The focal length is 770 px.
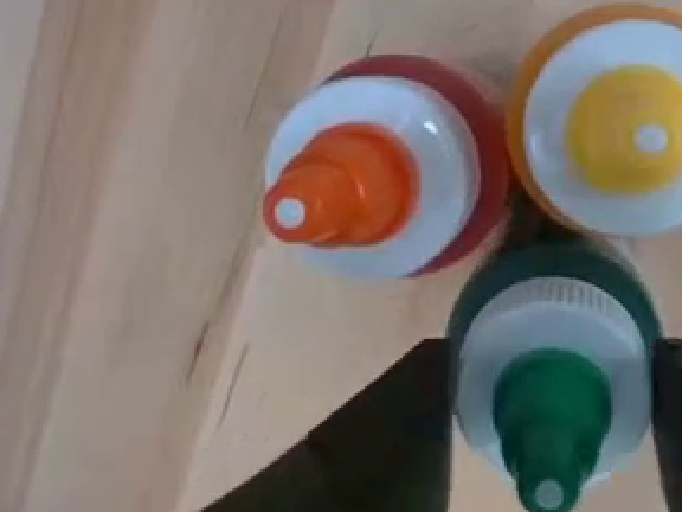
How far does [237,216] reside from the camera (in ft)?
0.70

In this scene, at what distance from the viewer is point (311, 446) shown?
2.93 inches

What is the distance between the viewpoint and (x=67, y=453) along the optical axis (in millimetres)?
242

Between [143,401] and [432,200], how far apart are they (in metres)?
0.16

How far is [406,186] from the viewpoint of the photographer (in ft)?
0.31

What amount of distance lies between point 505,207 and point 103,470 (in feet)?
0.55

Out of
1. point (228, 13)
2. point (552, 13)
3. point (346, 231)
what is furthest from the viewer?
point (228, 13)

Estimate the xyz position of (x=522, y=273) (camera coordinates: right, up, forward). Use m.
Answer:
(0.025, -0.002, 0.106)

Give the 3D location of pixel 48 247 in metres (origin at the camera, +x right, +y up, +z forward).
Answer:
(-0.078, 0.002, 0.230)

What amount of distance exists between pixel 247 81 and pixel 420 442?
14.7 centimetres

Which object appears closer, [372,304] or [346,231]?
[346,231]

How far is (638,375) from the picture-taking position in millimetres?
94

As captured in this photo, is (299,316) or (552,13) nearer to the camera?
(552,13)

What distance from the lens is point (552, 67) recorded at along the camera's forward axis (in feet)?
0.30

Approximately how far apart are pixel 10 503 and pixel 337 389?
0.357 ft

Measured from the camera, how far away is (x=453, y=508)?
0.692 ft

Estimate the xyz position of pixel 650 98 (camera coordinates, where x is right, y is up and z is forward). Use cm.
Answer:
(3.5, 1.8, 8.3)

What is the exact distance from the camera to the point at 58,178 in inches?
8.85

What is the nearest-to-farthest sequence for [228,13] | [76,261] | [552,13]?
[552,13], [228,13], [76,261]

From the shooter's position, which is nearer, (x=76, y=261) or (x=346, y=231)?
(x=346, y=231)

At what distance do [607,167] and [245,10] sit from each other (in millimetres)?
137

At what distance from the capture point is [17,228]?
231 millimetres
